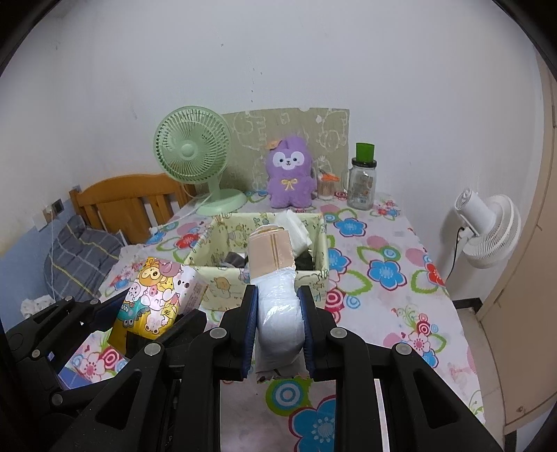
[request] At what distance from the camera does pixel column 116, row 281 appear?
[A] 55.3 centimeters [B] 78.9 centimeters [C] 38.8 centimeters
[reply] [C] 38.8 centimeters
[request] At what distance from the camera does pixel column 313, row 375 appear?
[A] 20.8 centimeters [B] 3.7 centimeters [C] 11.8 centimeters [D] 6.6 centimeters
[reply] [D] 6.6 centimeters
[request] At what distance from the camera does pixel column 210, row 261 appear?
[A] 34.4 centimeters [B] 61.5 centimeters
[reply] [A] 34.4 centimeters
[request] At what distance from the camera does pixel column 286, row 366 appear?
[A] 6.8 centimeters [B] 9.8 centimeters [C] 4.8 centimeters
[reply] [B] 9.8 centimeters
